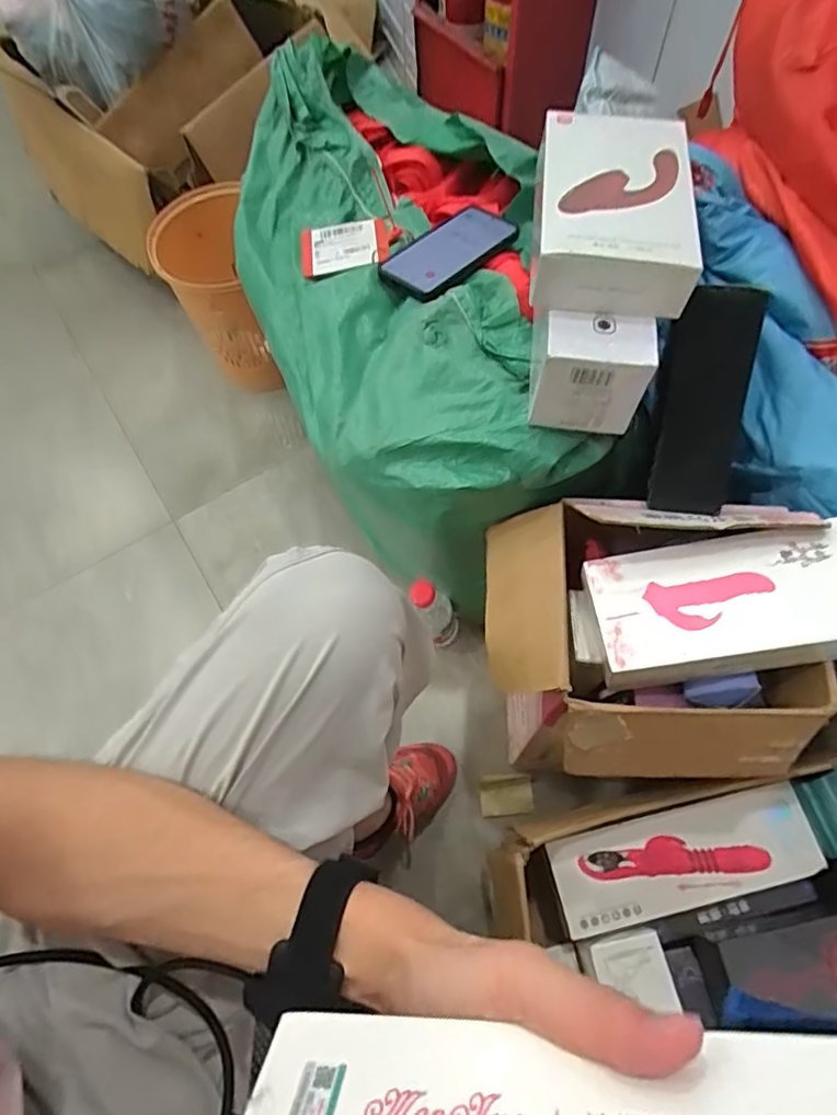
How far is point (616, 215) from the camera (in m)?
0.50
